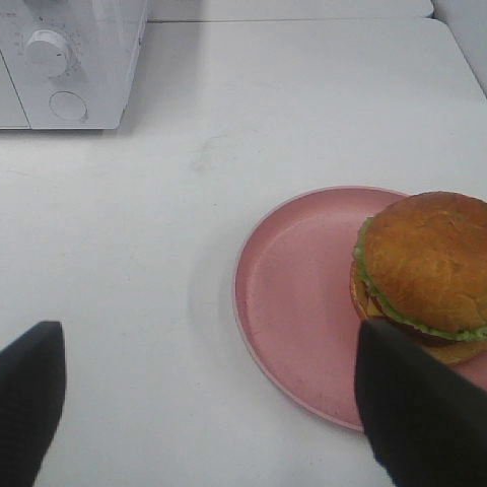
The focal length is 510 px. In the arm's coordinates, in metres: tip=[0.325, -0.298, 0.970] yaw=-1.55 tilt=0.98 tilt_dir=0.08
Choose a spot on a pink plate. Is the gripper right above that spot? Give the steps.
Pink plate: pixel (292, 294)
Spot straight below the gripper: below the picture
Error right in the picture ≈ 0.047 m
Error up in the picture ≈ 0.137 m
Picture right, in the arm's axes = (cos(yaw), sin(yaw)) = (cos(-1.55), sin(-1.55)) = (0.021, -1.000)
Picture up, in the arm's axes = (-sin(yaw), cos(yaw)) = (1.000, 0.021)
Move = error right × picture right + error up × picture up = 0.047 × (0.021, -1.000) + 0.137 × (1.000, 0.021) = (0.138, -0.044) m
Target = tip + move = (0.325, -0.298) + (0.138, -0.044) = (0.463, -0.342) m
Length of the move = √(0.138² + (-0.044)²) = 0.145 m
Lined up (within 0.02 m)? 0.145 ≥ 0.02, so no
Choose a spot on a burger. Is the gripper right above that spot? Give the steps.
Burger: pixel (443, 266)
Spot straight below the gripper: below the picture
Error right in the picture ≈ 0.126 m
Error up in the picture ≈ 0.105 m
Picture right, in the arm's axes = (cos(yaw), sin(yaw)) = (cos(-1.55), sin(-1.55)) = (0.021, -1.000)
Picture up, in the arm's axes = (-sin(yaw), cos(yaw)) = (1.000, 0.021)
Move = error right × picture right + error up × picture up = 0.126 × (0.021, -1.000) + 0.105 × (1.000, 0.021) = (0.108, -0.124) m
Target = tip + move = (0.325, -0.298) + (0.108, -0.124) = (0.433, -0.422) m
Length of the move = √(0.108² + (-0.124)²) = 0.164 m
Lined up (within 0.02 m)? 0.164 ≥ 0.02, so no
